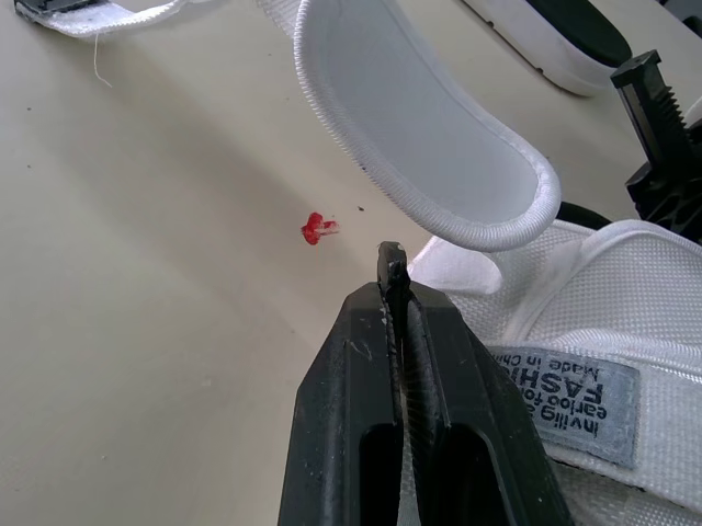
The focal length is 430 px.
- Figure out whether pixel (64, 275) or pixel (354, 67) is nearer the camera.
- Pixel (354, 67)
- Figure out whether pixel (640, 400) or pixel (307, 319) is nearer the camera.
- Pixel (640, 400)
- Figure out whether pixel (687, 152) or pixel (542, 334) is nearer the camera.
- Pixel (542, 334)
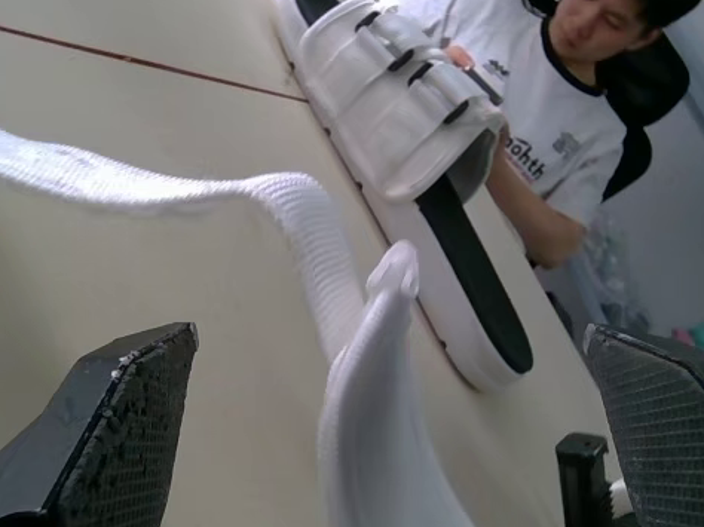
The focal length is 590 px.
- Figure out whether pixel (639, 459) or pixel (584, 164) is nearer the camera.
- Pixel (639, 459)
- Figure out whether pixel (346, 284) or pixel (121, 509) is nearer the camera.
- Pixel (121, 509)
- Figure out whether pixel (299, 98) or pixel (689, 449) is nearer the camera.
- Pixel (689, 449)
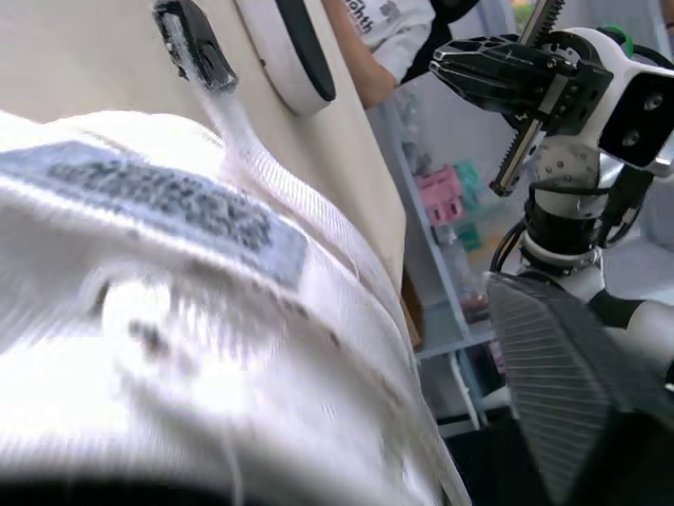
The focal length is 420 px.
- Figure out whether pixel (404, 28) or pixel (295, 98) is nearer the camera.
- Pixel (295, 98)
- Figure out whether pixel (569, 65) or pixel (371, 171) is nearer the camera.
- Pixel (569, 65)
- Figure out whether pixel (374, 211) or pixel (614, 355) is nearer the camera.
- Pixel (614, 355)
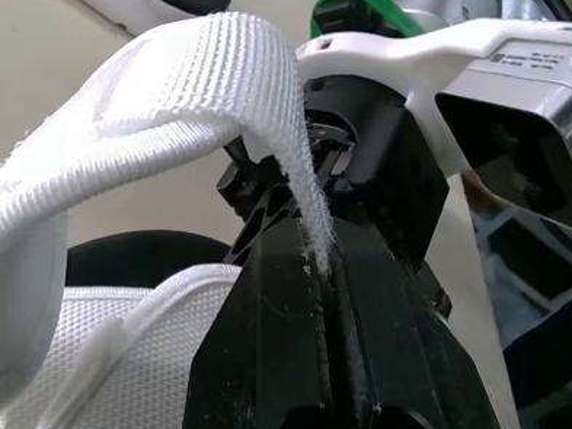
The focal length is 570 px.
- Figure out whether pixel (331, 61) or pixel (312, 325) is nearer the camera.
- Pixel (312, 325)
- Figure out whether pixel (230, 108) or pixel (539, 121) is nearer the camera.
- Pixel (230, 108)
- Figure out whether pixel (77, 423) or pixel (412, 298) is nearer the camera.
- Pixel (412, 298)
